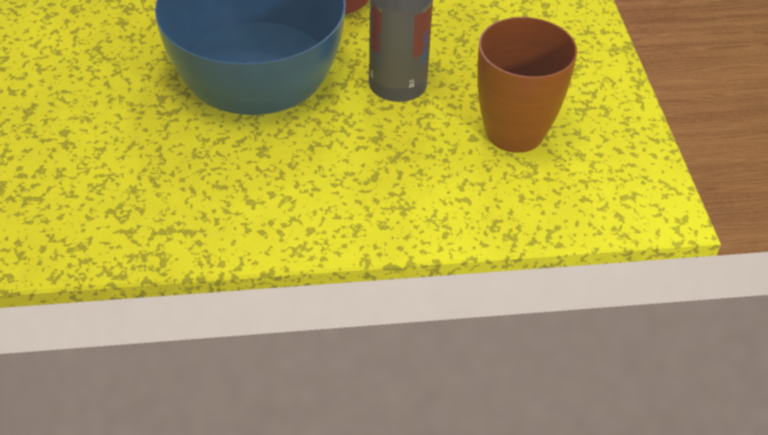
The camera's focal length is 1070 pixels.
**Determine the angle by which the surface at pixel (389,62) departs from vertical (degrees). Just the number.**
0

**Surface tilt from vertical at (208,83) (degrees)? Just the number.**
12

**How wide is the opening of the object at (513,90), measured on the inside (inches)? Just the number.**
2.9

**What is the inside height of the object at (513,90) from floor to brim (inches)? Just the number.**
3.3

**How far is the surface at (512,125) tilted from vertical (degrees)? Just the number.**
10

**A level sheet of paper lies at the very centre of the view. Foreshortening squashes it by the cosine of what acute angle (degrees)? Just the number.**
43

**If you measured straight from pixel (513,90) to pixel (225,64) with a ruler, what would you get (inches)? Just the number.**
9.0

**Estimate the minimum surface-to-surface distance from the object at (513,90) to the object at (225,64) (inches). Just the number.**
4.8

